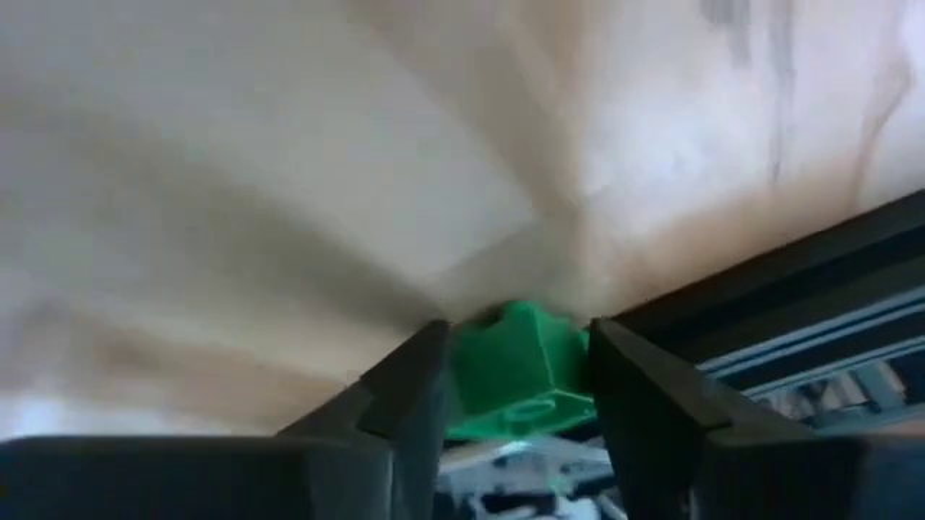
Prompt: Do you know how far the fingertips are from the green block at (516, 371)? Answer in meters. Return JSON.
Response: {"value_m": 0.01}

